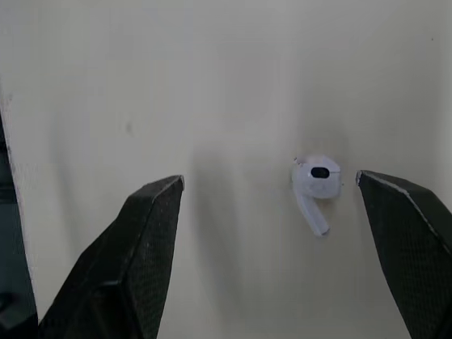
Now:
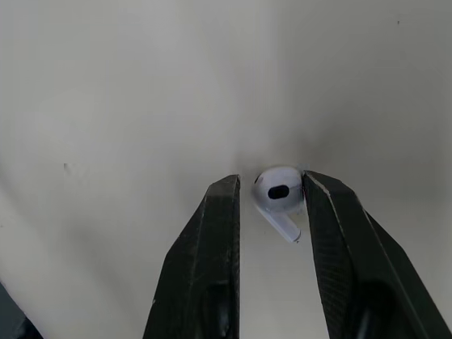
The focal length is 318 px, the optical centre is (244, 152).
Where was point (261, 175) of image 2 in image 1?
[304, 157]
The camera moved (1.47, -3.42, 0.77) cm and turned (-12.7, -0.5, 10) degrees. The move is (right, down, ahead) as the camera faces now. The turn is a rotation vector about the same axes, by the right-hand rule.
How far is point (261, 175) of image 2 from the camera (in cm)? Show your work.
In image 1: (304, 157)
Lens distortion: small
Corrected for the turn = (304, 157) rotated by (12.7, 0.5, -10) degrees = (302, 75)
Shift in y = 75 − 175 = -100 px
Pixels from centre = 75 − 152 = -77 px
Depth = (focal length × move down − pixels from centre × move ahead) / shift = (318 × (-3.42) − (-77) × 0.77) / (-100) = (-1087.56 − (-59.29)) / (-100) = -1028.27 / (-100) = 10.3 cm
